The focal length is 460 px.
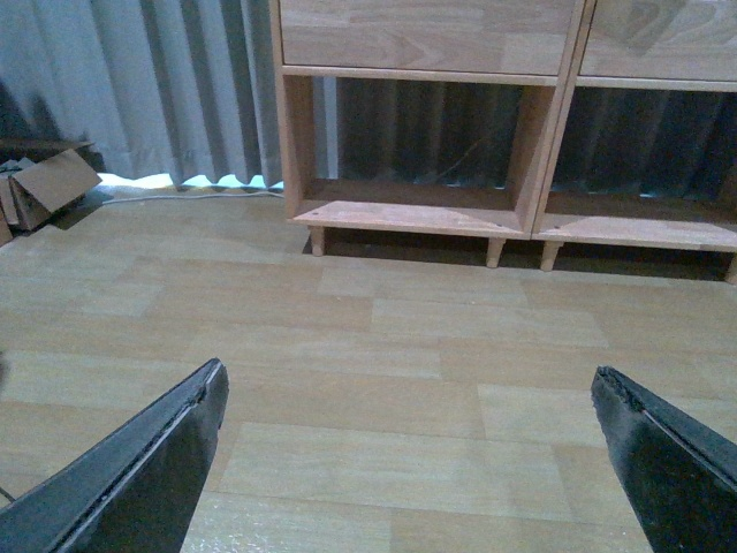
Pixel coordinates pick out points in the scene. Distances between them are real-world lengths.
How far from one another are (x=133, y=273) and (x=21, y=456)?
1.725 ft

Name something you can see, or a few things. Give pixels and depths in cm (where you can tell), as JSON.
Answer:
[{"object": "cardboard box", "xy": [46, 183]}, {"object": "shelf", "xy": [416, 128], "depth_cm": 134.9}]

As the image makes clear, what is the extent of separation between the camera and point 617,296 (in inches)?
42.86

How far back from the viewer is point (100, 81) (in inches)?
53.54

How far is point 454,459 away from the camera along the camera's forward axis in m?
0.708

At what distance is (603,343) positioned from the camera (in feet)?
3.090

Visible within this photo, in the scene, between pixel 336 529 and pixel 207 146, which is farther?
pixel 207 146

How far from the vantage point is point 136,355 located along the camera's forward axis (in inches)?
34.77

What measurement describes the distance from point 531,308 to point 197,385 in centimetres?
103.8

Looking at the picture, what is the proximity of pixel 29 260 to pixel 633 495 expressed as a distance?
1.419 metres

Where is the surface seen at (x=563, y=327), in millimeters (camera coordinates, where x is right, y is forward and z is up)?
(421, 985, -96)

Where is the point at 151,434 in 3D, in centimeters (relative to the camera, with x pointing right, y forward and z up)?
(-3.5, 7.4, -2.5)

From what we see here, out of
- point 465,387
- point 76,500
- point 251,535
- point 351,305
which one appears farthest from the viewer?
point 351,305

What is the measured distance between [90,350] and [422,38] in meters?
0.898

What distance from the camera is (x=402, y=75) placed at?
95.0 cm

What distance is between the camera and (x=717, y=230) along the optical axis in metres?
1.192

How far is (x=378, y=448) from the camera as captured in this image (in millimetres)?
721

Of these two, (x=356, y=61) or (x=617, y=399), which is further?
(x=356, y=61)
